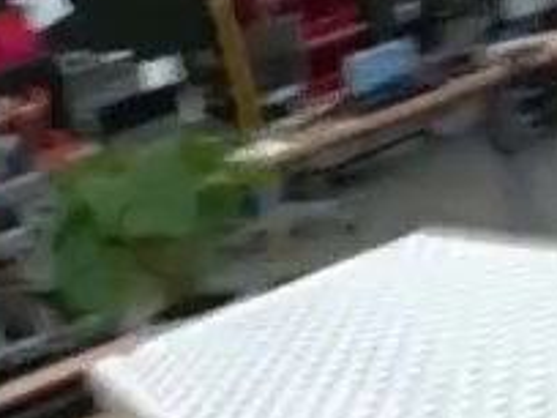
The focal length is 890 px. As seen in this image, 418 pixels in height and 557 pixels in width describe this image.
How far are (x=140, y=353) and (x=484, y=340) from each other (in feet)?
0.59

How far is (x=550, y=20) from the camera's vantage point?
6069 millimetres

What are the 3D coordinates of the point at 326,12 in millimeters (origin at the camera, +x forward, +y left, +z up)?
(5690, -243, 1163)

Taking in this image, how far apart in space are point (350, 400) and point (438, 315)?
84 mm

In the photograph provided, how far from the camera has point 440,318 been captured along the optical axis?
0.41 meters

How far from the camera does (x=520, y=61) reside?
9.897 ft

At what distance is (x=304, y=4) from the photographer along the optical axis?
559.7cm

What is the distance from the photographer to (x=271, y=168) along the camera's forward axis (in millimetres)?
2611

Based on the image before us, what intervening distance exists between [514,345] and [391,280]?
0.417 ft

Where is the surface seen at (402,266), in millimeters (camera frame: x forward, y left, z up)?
(504, -63, -32)

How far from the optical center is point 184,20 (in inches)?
204.88

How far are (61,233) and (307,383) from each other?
357 mm

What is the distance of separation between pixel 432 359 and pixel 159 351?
0.521 ft

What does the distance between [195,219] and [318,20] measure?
512.1cm

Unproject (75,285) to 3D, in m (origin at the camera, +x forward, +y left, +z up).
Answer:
(0.669, 0.156, -0.058)

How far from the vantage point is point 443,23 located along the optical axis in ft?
12.02

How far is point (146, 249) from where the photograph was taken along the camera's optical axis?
0.67 m

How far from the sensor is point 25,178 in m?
2.35
